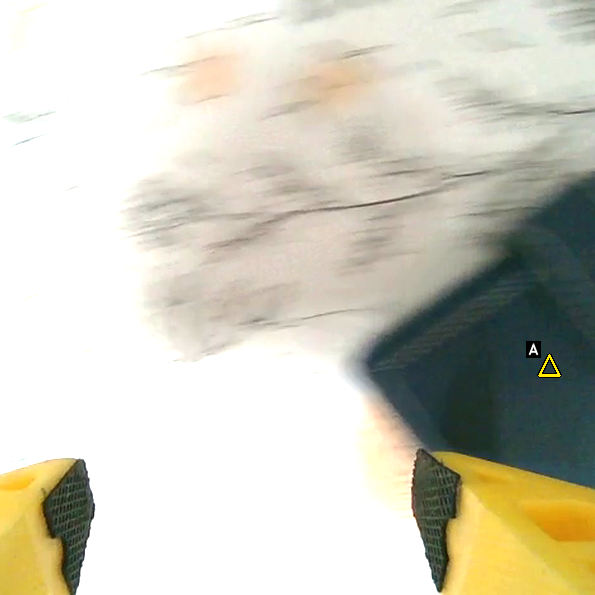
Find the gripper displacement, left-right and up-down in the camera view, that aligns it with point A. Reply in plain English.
Move 2.7 inches to the right and 0.3 inches up.
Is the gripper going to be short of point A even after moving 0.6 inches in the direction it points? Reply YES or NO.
YES.
